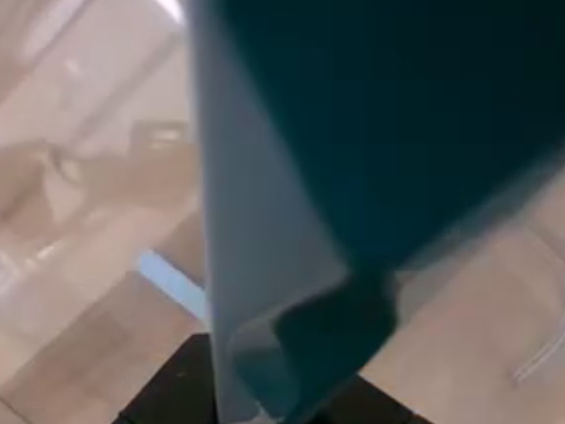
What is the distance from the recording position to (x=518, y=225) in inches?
8.69

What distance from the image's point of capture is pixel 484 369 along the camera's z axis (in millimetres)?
230

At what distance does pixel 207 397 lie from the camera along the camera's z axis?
0.077 meters

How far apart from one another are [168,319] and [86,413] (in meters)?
0.051

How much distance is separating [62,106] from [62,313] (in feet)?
0.242

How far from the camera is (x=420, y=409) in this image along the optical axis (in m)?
0.234

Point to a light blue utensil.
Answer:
[333,148]

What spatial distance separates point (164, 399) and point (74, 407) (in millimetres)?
178

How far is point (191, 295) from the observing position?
223mm

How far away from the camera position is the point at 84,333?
0.225 meters

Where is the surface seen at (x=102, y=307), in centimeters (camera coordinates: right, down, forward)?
(-6.5, 3.4, 22.3)

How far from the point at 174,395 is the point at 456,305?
0.542 ft

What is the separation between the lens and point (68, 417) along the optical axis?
9.15 inches

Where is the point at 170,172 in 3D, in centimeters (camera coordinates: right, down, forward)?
(-3.8, -1.3, 21.4)

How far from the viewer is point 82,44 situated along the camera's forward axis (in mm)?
205
